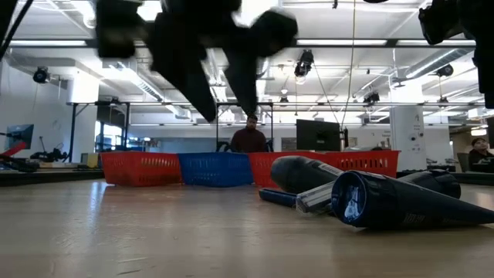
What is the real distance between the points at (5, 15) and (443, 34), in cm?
62.0
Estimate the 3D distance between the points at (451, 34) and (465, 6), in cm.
9.5
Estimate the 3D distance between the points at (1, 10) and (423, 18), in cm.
58.3
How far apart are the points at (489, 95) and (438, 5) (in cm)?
13.0
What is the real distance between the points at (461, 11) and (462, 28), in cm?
2.2
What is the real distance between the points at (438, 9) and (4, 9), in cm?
58.7
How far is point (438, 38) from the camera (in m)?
0.341
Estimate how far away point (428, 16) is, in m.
0.312
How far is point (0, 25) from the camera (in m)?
0.371
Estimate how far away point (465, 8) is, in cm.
25.3
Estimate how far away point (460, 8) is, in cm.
24.9
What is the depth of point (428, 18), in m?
0.319
